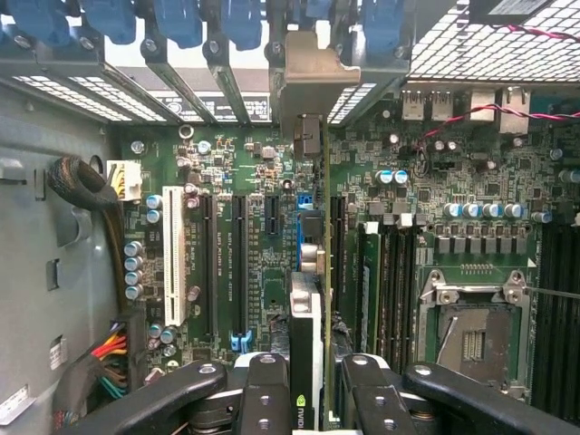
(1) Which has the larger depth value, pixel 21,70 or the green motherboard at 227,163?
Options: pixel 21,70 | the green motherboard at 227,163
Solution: the green motherboard at 227,163
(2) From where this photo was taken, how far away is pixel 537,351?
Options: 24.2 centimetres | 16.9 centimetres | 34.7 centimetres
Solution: 24.2 centimetres
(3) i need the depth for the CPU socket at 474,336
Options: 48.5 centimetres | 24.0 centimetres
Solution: 24.0 centimetres
